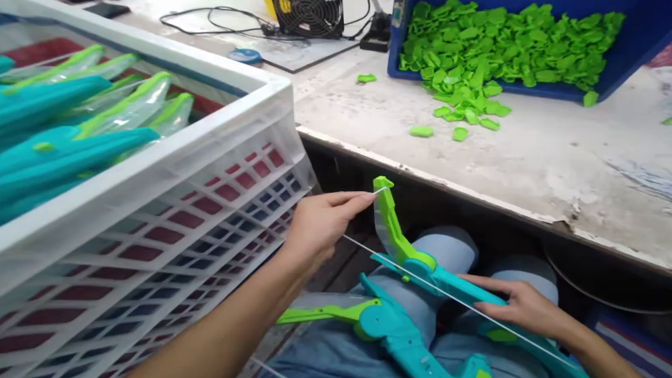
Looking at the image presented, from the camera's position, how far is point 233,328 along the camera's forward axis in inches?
10.16

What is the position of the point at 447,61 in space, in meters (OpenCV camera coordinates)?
(0.228, -0.344, 0.483)

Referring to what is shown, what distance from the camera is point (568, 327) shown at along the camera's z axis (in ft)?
0.857

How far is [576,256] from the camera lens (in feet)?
1.884

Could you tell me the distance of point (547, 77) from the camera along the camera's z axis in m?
0.476

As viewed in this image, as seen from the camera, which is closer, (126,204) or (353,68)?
(126,204)

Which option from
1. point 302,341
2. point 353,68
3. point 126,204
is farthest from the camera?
point 353,68

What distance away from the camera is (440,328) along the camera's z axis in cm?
42.4

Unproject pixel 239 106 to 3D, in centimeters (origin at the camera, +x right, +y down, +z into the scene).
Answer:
(-9.6, -11.5, 29.3)

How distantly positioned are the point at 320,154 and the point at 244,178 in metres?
0.159

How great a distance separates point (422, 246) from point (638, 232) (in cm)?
31.8

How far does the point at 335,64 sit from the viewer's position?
22.92 inches

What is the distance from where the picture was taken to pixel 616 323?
49.8 centimetres

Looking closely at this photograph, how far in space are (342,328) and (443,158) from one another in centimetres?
35.8

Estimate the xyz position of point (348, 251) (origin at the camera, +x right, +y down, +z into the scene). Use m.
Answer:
(0.056, 0.307, 1.039)

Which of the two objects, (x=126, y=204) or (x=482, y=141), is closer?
(x=126, y=204)

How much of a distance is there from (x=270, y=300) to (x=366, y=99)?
451 millimetres

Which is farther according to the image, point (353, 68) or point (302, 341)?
point (353, 68)

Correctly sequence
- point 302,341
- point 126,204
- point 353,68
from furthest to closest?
1. point 353,68
2. point 302,341
3. point 126,204

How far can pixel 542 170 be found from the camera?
0.375 meters

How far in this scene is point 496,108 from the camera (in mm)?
456

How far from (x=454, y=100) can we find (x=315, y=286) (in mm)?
880

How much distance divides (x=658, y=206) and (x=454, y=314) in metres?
0.390
